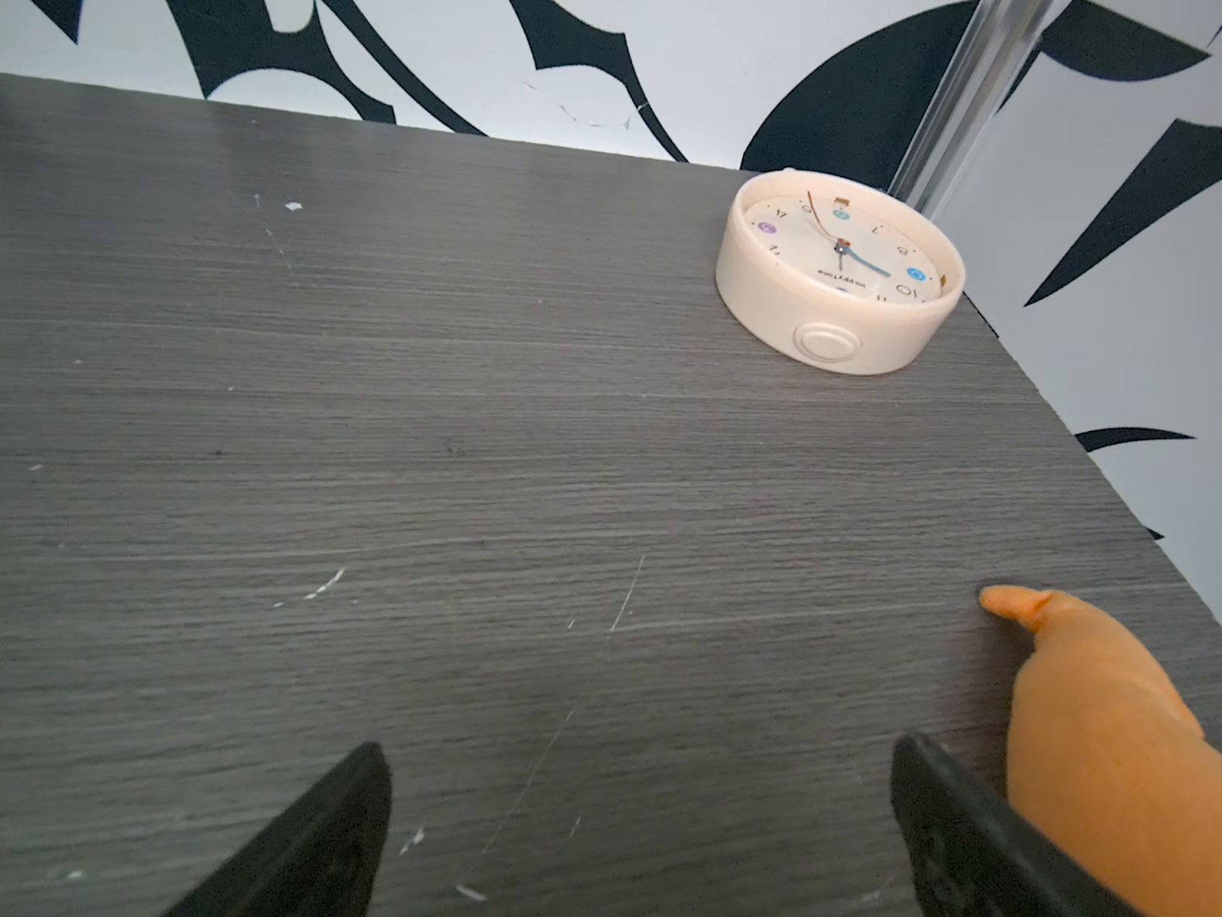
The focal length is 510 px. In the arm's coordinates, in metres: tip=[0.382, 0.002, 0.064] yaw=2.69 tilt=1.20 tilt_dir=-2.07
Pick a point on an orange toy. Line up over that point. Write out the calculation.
Orange toy: pixel (1199, 842)
Going straight down, the gripper lands at: (638, 811)
Error right in the image ≈ 0.114 m
Error up in the image ≈ -0.008 m
Image right, in the arm's axes = (cos(yaw), sin(yaw)) = (cos(2.69), sin(2.69)) = (-0.900, 0.436)
Image up, in the arm's axes = (-sin(yaw), cos(yaw)) = (-0.436, -0.900)
Move = error right * image right + error up * image up = 0.114 * (-0.900, 0.436) + (-0.008) * (-0.436, -0.900) = (-0.099, 0.057) m
Target = tip + move = (0.382, 0.002) + (-0.099, 0.057) = (0.283, 0.059) m
Length of the move = sqrt((-0.099)^2 + 0.057^2) = 0.114 m
Already lined up (within 0.02 m)? 0.114 >= 0.02, so no
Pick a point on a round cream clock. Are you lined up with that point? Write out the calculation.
Round cream clock: pixel (838, 269)
Going straight down, the gripper lands at: (638, 811)
Error right in the image ≈ 0.091 m
Error up in the image ≈ 0.222 m
Image right, in the arm's axes = (cos(yaw), sin(yaw)) = (cos(2.69), sin(2.69)) = (-0.900, 0.436)
Image up, in the arm's axes = (-sin(yaw), cos(yaw)) = (-0.436, -0.900)
Move = error right * image right + error up * image up = 0.091 * (-0.900, 0.436) + 0.222 * (-0.436, -0.900) = (-0.179, -0.160) m
Target = tip + move = (0.382, 0.002) + (-0.179, -0.160) = (0.203, -0.158) m
Length of the move = sqrt((-0.179)^2 + (-0.160)^2) = 0.240 m
Lined up (within 0.02 m)? 0.240 >= 0.02, so no
